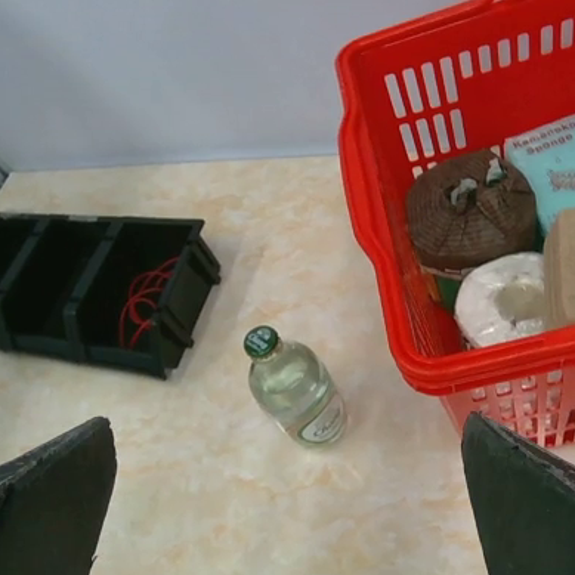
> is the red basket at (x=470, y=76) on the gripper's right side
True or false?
true
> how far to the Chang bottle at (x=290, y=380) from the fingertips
Something like 30.8 cm.
